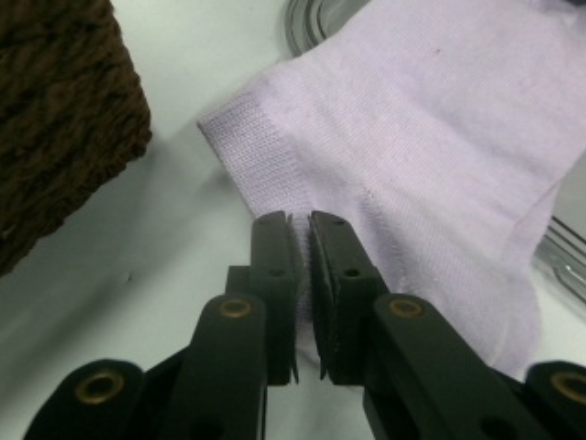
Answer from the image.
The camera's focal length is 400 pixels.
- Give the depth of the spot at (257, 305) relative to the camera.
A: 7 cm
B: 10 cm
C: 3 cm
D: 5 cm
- A
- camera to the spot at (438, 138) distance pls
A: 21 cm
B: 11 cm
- B
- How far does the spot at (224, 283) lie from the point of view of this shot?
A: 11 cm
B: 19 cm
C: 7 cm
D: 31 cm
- A
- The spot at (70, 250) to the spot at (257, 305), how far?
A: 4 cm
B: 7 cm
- B
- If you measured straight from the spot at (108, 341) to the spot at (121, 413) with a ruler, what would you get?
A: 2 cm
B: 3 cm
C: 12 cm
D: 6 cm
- D
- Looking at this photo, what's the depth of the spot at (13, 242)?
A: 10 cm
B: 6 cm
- A
